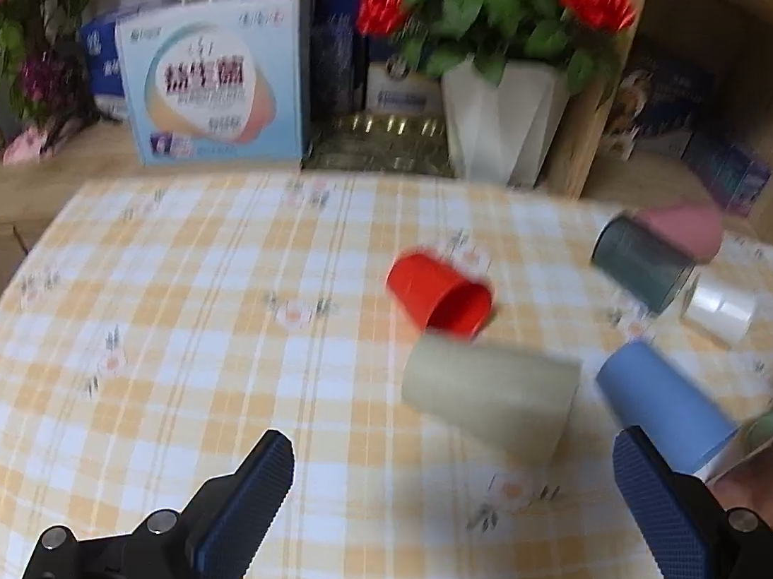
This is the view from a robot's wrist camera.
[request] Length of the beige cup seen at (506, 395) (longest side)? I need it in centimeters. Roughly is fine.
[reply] 10 centimeters
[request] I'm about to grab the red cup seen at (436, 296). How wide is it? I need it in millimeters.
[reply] 51 millimeters
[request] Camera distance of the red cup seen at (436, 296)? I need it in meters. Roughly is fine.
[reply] 0.30 meters
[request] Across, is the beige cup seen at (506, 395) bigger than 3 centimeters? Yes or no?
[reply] Yes
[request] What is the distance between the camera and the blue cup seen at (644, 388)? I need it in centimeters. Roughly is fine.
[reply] 28 centimeters
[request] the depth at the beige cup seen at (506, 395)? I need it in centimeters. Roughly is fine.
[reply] 25 centimeters
